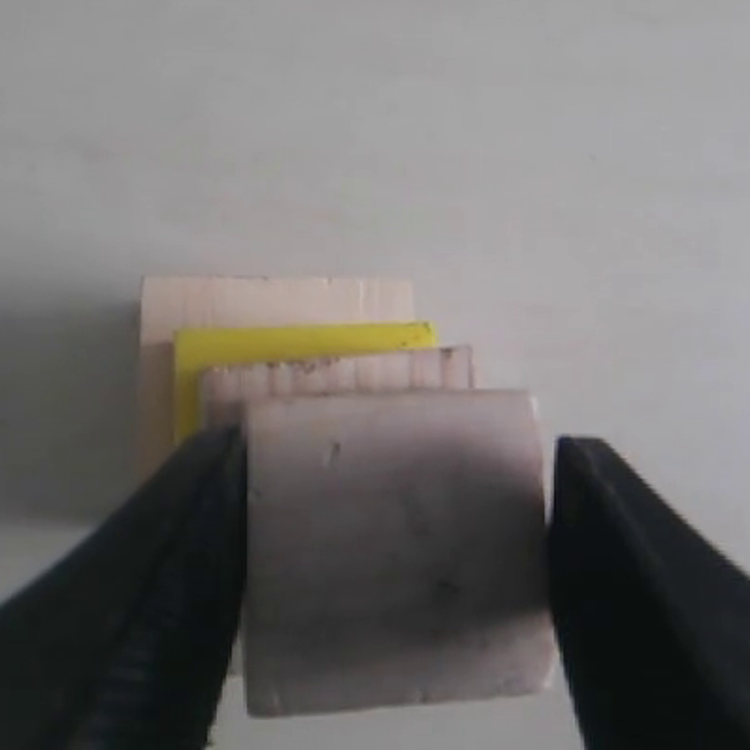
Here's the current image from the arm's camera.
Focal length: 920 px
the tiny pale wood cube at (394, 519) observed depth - 10 cm
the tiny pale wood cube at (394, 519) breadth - 4 cm
